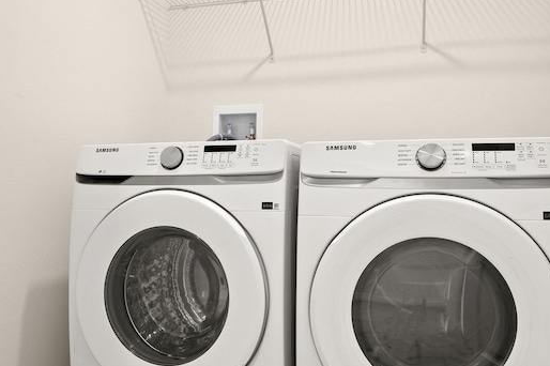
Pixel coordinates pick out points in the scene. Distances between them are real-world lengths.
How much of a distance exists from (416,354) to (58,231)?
1.14 m

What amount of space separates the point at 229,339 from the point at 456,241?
584 mm

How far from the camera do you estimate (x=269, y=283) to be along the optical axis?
3.62 ft

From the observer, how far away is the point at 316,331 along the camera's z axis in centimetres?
106

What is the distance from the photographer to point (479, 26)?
1814 mm

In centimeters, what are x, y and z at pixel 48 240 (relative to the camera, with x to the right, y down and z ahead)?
(-72, 18, 139)

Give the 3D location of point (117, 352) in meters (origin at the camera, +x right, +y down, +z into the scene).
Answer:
(-0.42, 0.45, 1.16)

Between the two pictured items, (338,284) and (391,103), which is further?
(391,103)

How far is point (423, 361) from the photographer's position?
1.05m

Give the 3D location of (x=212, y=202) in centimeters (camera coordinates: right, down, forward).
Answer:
(-16, 5, 115)

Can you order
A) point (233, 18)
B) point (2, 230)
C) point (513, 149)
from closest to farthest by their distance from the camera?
point (513, 149), point (2, 230), point (233, 18)

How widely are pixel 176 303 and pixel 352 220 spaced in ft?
1.84

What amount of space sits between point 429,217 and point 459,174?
0.41 feet

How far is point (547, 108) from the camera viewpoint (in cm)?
171

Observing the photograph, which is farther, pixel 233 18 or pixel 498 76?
pixel 233 18

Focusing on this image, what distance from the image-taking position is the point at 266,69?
80.2 inches

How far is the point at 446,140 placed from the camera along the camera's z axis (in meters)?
1.06

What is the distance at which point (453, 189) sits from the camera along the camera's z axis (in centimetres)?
103

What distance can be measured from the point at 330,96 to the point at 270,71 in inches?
12.1

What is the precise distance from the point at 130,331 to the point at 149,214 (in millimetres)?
338

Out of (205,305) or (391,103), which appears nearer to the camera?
(205,305)

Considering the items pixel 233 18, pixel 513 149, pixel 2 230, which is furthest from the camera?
pixel 233 18

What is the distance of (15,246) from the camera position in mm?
1275
